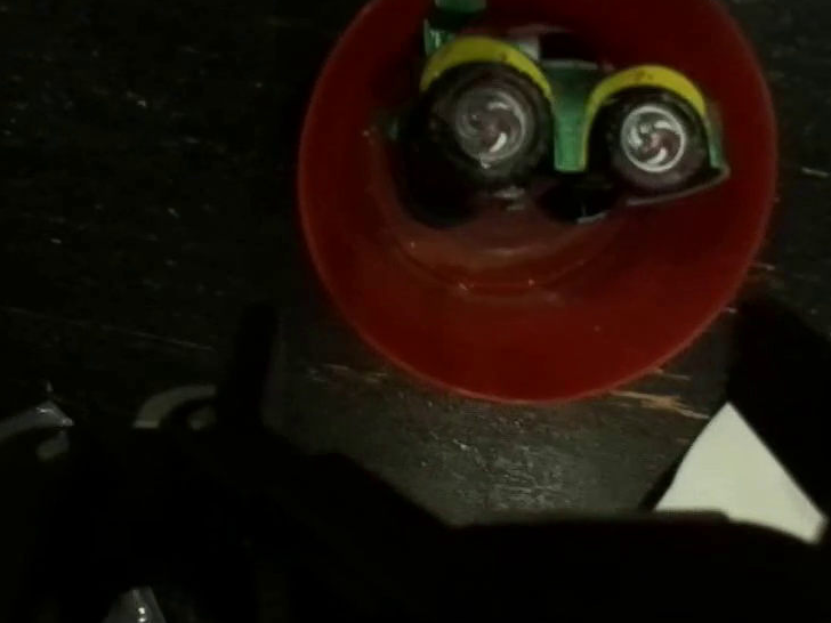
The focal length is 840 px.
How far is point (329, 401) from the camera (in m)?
0.273
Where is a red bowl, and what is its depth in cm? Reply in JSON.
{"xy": [516, 326], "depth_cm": 24.9}
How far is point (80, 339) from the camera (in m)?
0.272
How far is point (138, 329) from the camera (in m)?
0.271
